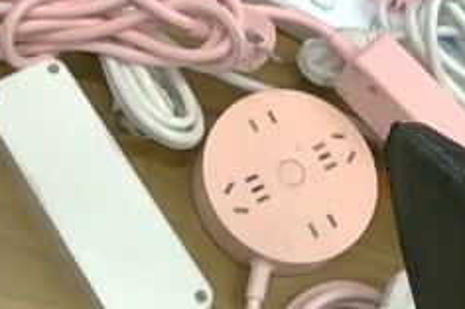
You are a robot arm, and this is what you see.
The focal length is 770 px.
Q: If the plain white strip slid into the round pink socket, which way would the round pink socket get knocked from the camera's view, right or left?
1. left
2. right
A: 2.
Q: The arm sets a ruler down so it separates the round pink socket from the plain white strip. Which side of the ruler is the plain white strip on in the image, right or left?
1. right
2. left
A: 2.
